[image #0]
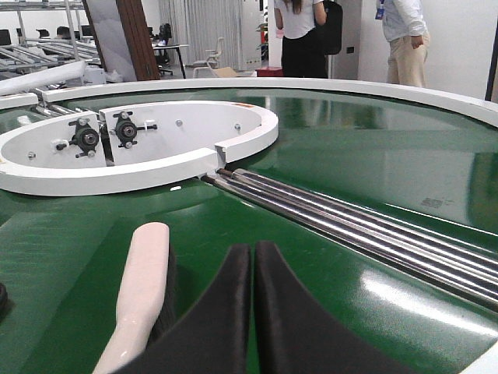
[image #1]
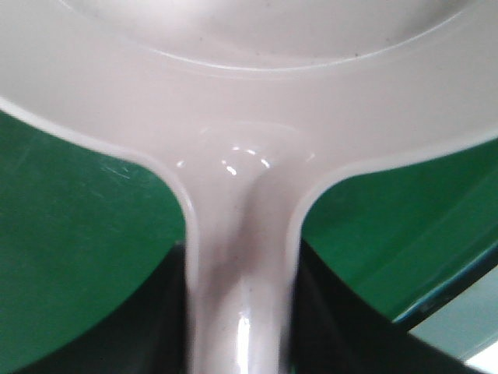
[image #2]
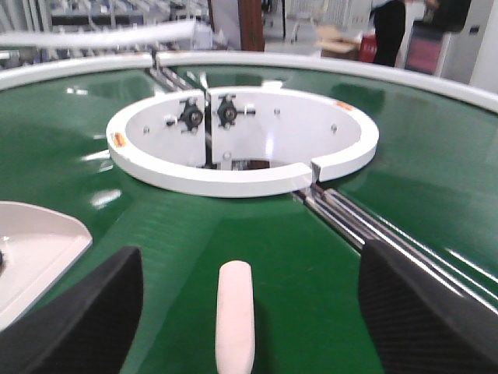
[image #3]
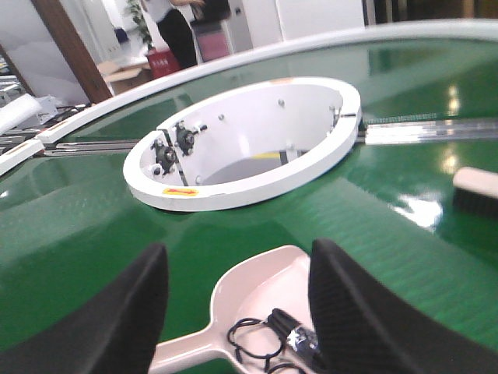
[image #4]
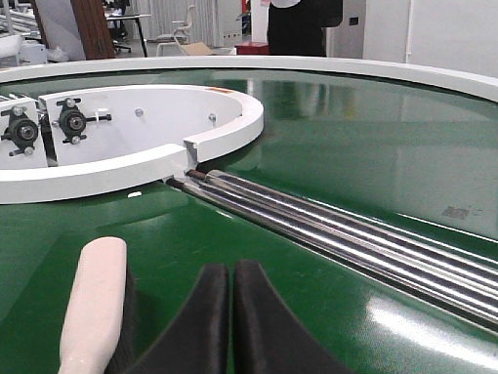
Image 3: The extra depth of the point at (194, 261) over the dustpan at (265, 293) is 10 centimetres.
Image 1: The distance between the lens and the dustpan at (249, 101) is 14 centimetres.
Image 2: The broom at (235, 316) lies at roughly 39 centimetres from the camera.
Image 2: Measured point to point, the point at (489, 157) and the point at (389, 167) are 27 centimetres apart.
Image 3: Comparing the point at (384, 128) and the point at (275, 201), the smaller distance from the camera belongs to the point at (275, 201).
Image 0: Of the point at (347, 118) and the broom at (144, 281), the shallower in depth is the broom at (144, 281).
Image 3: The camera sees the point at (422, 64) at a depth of 111 centimetres.
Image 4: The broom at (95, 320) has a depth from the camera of 30 centimetres.
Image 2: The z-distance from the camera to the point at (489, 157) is 90 centimetres.
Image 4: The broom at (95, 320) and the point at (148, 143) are 88 centimetres apart.
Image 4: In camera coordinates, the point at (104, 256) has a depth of 38 centimetres.
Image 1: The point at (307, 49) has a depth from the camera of 15 centimetres.
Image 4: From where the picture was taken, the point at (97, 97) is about 111 centimetres away.
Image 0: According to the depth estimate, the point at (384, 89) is 129 centimetres from the camera.
